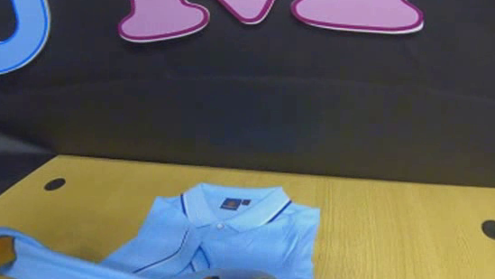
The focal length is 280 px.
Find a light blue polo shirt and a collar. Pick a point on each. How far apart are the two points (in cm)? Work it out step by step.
Light blue polo shirt: at (230, 233), depth ≈ 41.7 cm
Collar: at (202, 199), depth ≈ 48.9 cm
Gap in the image plane ≈ 7.3 cm
Depth gap = 48.9 - 41.7 = 7.2 cm
Straight-line distance = sqrt(gap in the image plane^2 + depth gap^2) = sqrt(7.3^2 + 7.2^2) = 10.3 cm
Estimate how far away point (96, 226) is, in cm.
44.4
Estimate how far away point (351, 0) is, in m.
0.214
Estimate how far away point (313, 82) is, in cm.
34.2
